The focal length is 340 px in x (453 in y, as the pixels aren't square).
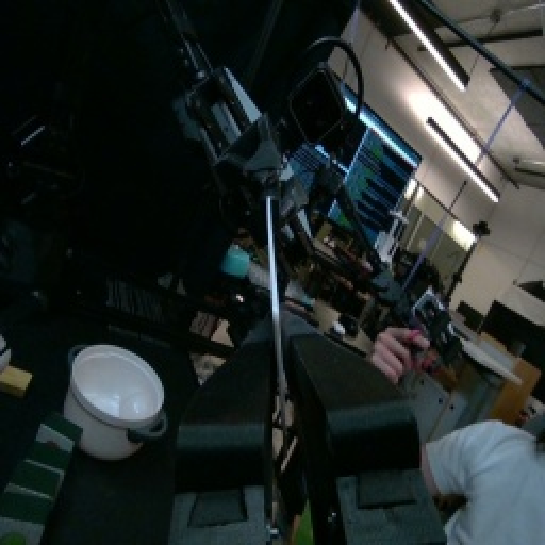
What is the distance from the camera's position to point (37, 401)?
39.9cm

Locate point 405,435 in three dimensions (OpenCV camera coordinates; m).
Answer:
(0.028, 0.026, 0.071)

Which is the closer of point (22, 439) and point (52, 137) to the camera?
point (22, 439)

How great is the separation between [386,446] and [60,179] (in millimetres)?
568

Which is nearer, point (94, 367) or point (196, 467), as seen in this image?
point (196, 467)

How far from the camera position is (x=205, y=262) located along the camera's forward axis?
3.317ft

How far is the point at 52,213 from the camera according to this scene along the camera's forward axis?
50.4 centimetres

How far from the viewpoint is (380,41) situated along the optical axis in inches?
146.55

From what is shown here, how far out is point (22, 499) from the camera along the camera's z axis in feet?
0.894

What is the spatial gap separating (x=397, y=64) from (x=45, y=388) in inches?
166.49

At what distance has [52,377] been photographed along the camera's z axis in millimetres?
438

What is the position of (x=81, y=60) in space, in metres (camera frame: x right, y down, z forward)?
(-0.288, -0.243, 0.498)

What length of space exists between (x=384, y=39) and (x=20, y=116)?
4005 mm

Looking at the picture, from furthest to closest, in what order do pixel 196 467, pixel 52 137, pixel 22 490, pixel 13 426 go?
pixel 52 137
pixel 13 426
pixel 22 490
pixel 196 467

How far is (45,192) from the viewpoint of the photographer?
19.31 inches

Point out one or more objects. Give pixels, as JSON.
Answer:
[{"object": "person", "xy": [480, 469]}, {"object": "cleaver", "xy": [273, 277]}, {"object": "white bowl", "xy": [107, 394]}]

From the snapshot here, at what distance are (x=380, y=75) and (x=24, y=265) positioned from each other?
13.221ft

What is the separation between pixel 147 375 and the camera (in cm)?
46.3
